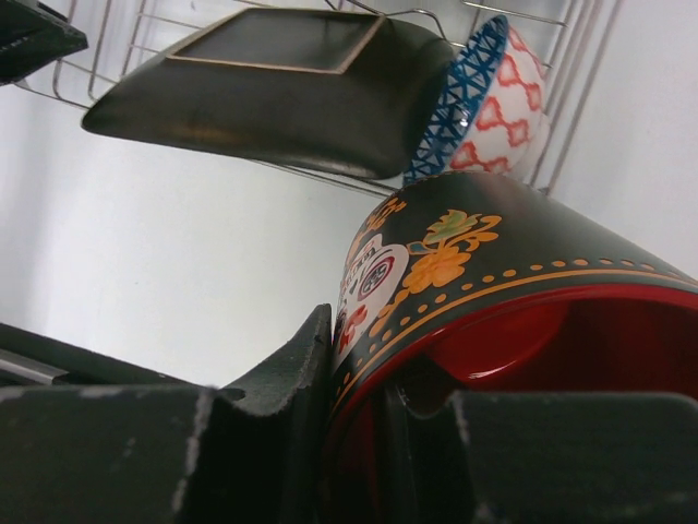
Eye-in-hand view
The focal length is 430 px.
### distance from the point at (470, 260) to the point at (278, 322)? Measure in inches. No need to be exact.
12

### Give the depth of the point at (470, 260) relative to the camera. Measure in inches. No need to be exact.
4

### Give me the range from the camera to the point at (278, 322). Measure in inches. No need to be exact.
15

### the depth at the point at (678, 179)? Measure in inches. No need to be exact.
12

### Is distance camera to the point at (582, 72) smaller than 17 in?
yep

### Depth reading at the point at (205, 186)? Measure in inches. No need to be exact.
16

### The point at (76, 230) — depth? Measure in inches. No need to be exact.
17

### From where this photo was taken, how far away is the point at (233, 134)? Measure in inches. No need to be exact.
7

